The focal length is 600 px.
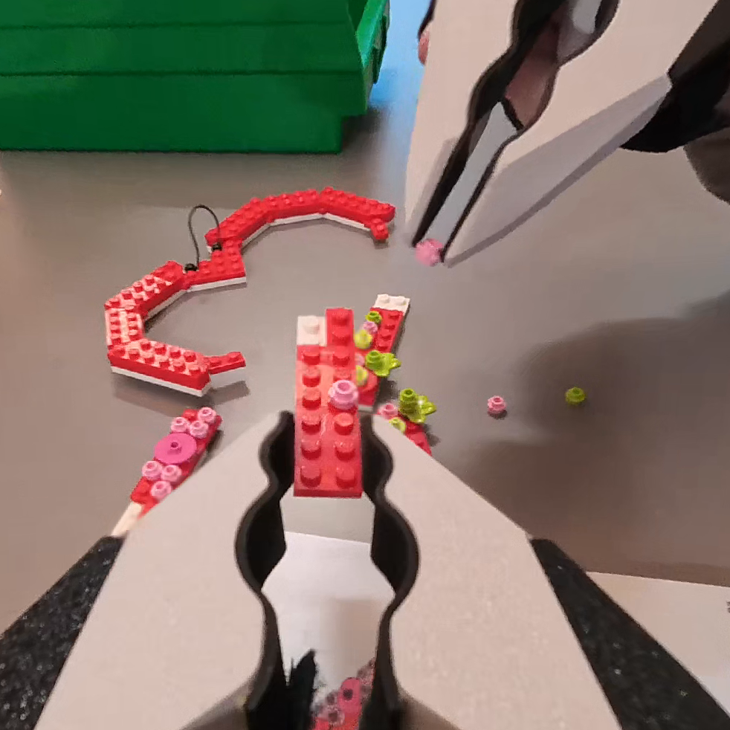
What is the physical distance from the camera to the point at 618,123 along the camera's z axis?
0.17 metres

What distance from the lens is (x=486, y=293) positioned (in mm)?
320

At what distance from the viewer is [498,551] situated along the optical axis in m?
0.09

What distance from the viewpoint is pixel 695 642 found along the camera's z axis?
171 millimetres

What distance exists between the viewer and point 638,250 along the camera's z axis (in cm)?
34.9

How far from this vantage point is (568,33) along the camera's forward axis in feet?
0.71

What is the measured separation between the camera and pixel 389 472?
0.11 metres

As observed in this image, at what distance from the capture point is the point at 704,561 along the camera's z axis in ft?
0.65
